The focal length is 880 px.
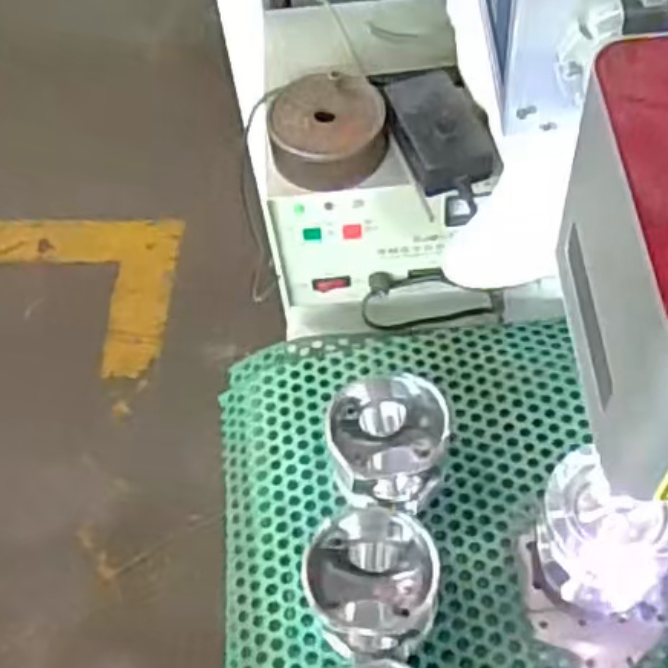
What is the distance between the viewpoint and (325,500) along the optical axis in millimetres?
618

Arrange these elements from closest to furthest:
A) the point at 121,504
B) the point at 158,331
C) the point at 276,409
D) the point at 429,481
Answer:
the point at 429,481
the point at 276,409
the point at 121,504
the point at 158,331

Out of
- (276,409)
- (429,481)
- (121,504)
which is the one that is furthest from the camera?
(121,504)

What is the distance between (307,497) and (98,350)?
40.44 inches

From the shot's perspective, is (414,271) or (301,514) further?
(414,271)

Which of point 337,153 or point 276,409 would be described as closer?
point 337,153

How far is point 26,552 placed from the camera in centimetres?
140.1

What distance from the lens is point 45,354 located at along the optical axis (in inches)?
61.25

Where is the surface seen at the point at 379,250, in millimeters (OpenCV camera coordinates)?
(34, -63, 666)

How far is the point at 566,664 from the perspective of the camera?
55.4 centimetres

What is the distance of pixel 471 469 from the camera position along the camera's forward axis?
0.62 m

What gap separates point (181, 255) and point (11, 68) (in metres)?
0.79

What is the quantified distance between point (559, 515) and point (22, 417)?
3.960 feet

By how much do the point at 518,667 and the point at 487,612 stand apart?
0.04 m

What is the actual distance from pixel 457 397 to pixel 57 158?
66.80 inches

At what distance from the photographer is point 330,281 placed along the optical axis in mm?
700

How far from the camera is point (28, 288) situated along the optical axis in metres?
1.57

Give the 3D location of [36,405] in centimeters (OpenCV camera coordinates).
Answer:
(-51.2, 12.2, 152.6)

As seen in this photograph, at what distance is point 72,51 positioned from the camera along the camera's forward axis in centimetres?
207.9

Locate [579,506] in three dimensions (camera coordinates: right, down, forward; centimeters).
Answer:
(14.2, 9.9, 51.1)

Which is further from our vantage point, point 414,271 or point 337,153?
point 414,271

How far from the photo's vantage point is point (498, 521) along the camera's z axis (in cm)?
60.1

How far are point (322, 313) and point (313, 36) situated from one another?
217mm
